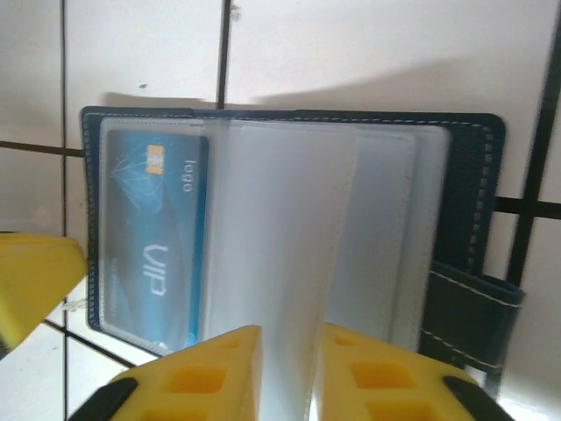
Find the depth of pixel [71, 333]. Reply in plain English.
The depth of pixel [71, 333] is 19.2 centimetres.
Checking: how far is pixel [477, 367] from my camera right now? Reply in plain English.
From where the picture was taken, pixel [477, 367] is about 9.3 centimetres away.
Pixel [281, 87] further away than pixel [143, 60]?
No.
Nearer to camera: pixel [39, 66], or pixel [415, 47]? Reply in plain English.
Between pixel [39, 66] and pixel [415, 47], the one closer to the camera is pixel [415, 47].
